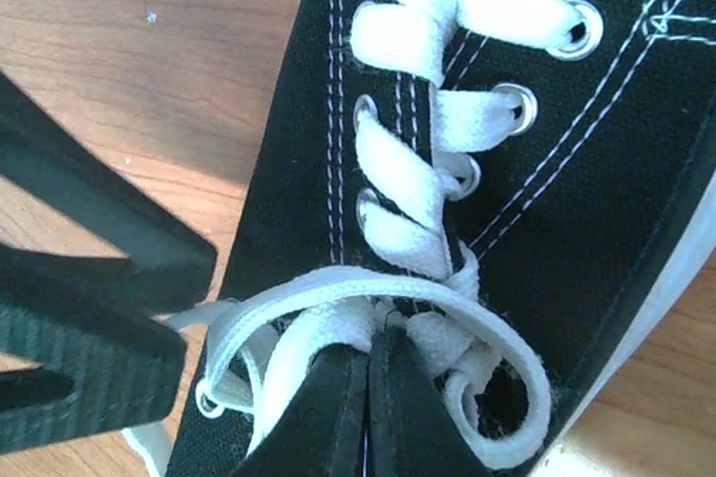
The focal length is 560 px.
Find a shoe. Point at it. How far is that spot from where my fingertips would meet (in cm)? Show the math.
Where the fingertips would meet: pixel (373, 361), depth: about 9.5 cm
Shoe: pixel (553, 47), depth: about 8.7 cm
Forward = object depth - fingertip depth = 8.7 - 9.5 = -0.8 cm
Right of the fingertips: about 2.8 cm
Down from the fingertips: about -5.2 cm
Straight-line distance = sqrt(forward^2 + right^2 + down^2) = sqrt((-0.8)^2 + 2.8^2 + (-5.2)^2) = 6.0 cm
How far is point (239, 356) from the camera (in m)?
0.102
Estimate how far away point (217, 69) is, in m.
0.172
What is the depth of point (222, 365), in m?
0.097
